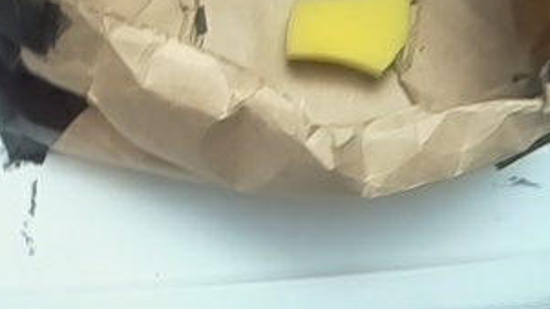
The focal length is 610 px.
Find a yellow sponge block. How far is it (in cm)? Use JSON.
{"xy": [359, 31], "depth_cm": 28.3}
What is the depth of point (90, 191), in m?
0.322
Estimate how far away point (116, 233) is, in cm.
32.0
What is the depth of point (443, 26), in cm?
29.1
